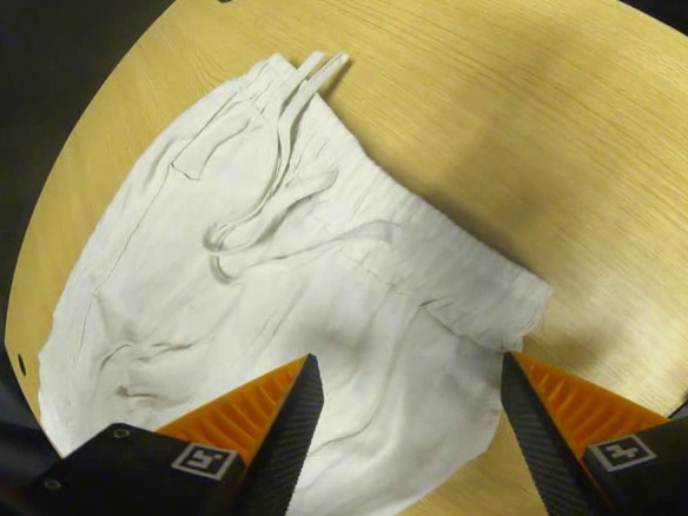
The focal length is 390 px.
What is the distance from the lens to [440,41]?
19.0 cm

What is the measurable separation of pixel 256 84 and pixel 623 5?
0.858ft

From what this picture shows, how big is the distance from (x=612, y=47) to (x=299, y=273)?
23.3 centimetres

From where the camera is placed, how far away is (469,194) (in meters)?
0.176

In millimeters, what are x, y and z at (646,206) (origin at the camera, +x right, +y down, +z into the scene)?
(142, -22, 136)

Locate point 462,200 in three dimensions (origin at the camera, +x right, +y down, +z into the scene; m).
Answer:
(0.058, -0.031, 0.178)

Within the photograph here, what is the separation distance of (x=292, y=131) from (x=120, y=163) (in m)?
0.232

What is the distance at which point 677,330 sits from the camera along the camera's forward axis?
0.124 metres

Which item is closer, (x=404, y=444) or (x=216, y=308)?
(x=404, y=444)

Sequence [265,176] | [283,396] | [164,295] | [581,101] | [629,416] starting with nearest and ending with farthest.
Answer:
[629,416]
[283,396]
[581,101]
[265,176]
[164,295]

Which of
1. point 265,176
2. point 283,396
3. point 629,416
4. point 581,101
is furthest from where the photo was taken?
point 265,176

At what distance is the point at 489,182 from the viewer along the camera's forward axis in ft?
0.565

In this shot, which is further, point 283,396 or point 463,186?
point 463,186

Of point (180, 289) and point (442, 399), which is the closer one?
point (442, 399)

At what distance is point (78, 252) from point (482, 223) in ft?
1.360

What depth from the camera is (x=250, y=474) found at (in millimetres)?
80

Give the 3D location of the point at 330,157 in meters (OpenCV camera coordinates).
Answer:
(-0.008, -0.062, 0.200)

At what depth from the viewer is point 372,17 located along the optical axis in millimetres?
214

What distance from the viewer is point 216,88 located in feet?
0.816

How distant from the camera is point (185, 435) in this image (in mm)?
94

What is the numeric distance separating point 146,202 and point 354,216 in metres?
0.189

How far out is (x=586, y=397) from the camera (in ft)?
0.316

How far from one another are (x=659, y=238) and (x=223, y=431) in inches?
7.79
